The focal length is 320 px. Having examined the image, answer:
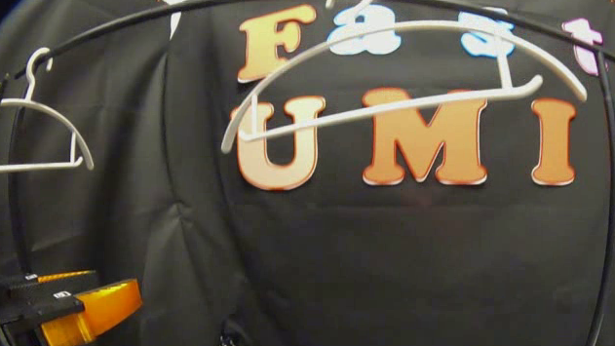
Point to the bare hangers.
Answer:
(405,70)

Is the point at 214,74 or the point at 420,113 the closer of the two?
the point at 420,113

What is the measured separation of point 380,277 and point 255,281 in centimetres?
46.3

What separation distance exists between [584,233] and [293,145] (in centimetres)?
103.4

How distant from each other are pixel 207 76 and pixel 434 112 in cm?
86.7

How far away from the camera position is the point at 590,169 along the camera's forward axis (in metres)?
0.708

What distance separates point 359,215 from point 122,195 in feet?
2.648

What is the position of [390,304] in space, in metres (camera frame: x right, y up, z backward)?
(0.254, -0.481, -0.892)

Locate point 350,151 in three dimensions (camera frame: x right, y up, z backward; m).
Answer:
(0.131, 0.076, -0.959)

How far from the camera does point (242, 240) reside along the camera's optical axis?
3.573 feet

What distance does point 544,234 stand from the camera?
742mm

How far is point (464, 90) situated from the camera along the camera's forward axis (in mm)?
883

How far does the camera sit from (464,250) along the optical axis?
82.4 centimetres

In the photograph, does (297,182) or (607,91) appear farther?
(297,182)

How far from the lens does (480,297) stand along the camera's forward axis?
793mm

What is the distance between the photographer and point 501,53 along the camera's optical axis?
0.214 meters

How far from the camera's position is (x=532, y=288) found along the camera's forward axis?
28.97 inches

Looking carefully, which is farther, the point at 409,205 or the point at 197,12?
the point at 197,12
